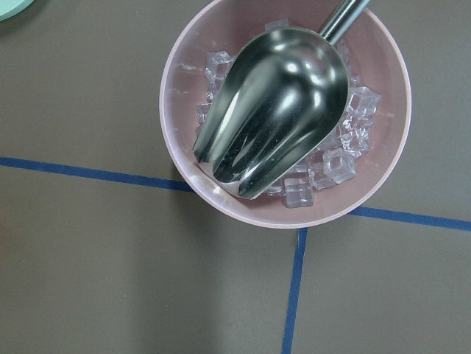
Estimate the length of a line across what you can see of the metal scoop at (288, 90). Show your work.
Physical size ≈ 9.7 cm
Edges: (234, 62), (339, 117)
Apparent size = sqrt((339 - 234)^2 + (117 - 62)^2) = 119 px
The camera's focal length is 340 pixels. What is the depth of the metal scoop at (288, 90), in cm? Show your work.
Depth = focal length * physical size / apparent size = 340 * 9.7 / 119 = 27.7 cm
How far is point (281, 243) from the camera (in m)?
0.366
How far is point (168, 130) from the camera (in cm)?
28.2
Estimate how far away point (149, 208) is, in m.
0.370
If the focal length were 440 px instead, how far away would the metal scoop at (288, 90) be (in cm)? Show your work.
Depth = focal length * physical size / apparent size = 440 * 9.7 / 119 = 35.9 cm
